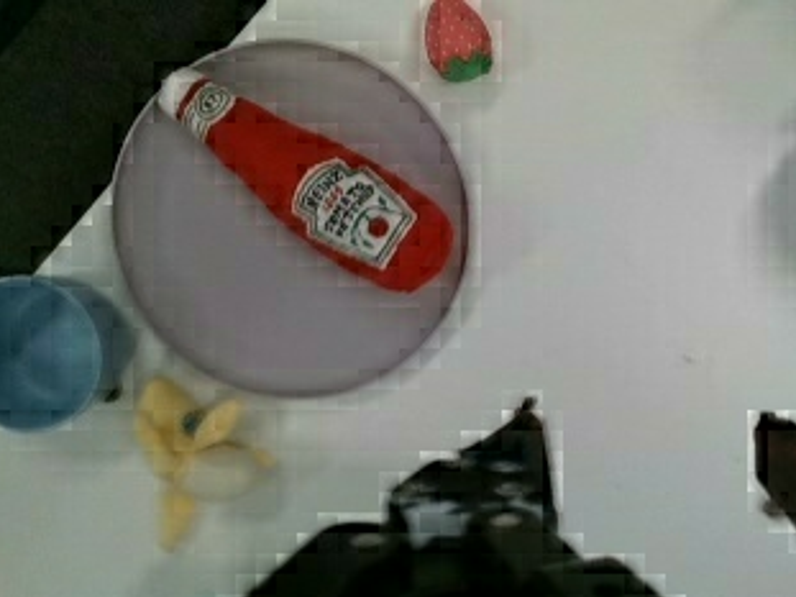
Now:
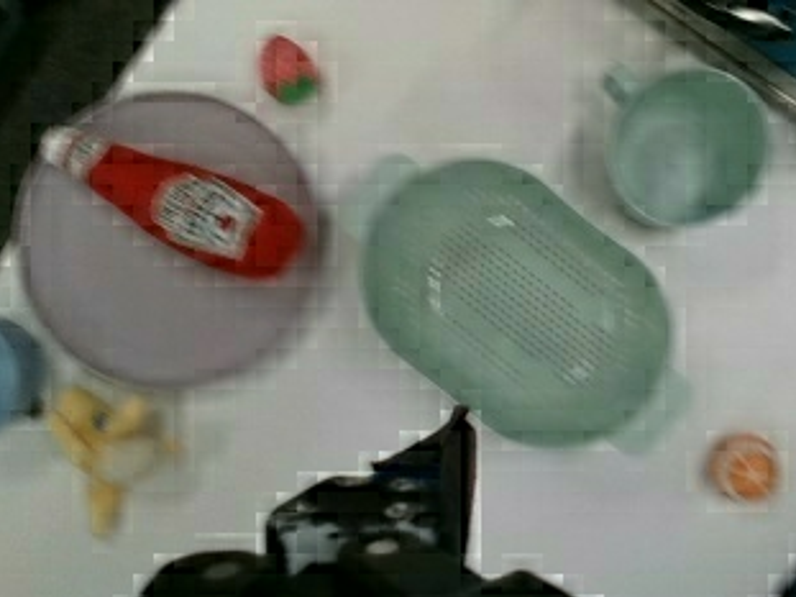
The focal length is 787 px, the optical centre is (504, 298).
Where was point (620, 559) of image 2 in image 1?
hidden
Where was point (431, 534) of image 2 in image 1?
on the gripper
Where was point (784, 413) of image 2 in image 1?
[593, 390]
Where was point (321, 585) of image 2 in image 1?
on the gripper
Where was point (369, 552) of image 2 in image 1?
on the gripper
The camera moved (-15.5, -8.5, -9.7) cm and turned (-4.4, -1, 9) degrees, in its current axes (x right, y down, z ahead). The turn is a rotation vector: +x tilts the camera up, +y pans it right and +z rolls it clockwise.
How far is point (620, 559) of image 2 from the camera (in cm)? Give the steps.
In image 1: hidden, so can't triangulate
Depth by eye ≈ 65.7 cm
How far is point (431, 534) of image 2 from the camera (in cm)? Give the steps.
In image 1: it moves with the camera, so can't triangulate
Depth by eye ≈ 10.7 cm
